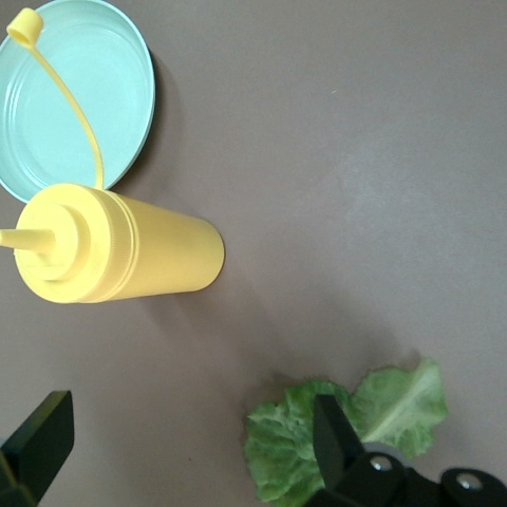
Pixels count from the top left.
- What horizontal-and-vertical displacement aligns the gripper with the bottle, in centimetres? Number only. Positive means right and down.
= [-4.0, -5.4]
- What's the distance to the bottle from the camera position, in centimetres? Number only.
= 20.5
